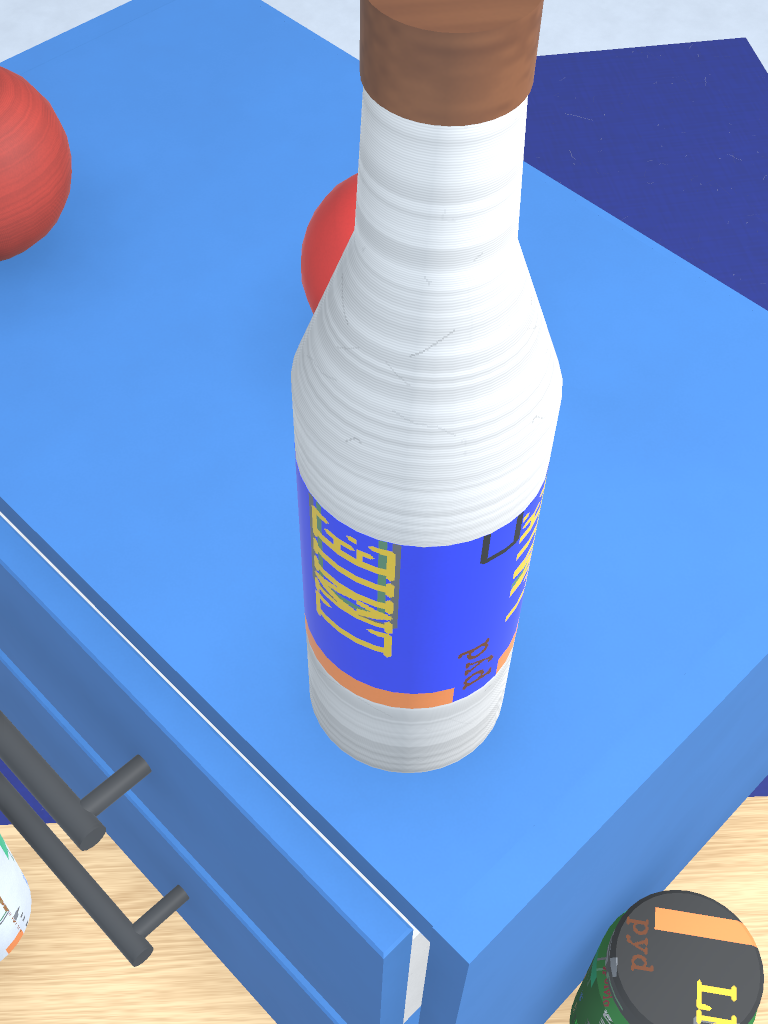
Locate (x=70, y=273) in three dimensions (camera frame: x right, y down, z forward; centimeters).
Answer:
(-12.4, -9.4, 49.5)

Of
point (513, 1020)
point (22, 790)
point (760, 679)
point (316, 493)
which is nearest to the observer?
point (316, 493)

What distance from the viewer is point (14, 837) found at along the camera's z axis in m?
0.635

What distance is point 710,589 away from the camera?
41.1cm

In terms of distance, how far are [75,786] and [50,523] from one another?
0.751 feet

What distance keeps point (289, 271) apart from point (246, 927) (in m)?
0.257

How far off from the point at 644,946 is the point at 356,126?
36.7 cm

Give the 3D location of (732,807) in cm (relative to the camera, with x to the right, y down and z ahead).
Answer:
(17.4, 14.7, 62.7)

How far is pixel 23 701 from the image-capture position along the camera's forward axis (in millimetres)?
574

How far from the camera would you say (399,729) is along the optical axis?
1.142 feet

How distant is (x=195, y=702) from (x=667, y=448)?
0.187 m

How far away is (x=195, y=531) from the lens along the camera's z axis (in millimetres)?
421

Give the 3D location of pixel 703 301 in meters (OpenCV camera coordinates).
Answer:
(0.125, -0.082, 0.492)

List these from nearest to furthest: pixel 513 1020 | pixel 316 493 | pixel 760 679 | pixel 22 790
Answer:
pixel 316 493, pixel 760 679, pixel 513 1020, pixel 22 790

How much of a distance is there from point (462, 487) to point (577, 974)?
374 millimetres

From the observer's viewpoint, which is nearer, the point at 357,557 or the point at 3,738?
the point at 357,557

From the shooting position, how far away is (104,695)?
43.0cm

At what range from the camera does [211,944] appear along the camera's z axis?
0.576 metres

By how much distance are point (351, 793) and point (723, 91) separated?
83.9 centimetres

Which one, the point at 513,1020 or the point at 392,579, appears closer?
the point at 392,579

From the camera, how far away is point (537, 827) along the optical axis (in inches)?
14.16

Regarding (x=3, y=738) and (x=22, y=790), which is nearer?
(x=3, y=738)

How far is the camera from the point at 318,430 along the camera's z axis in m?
0.265
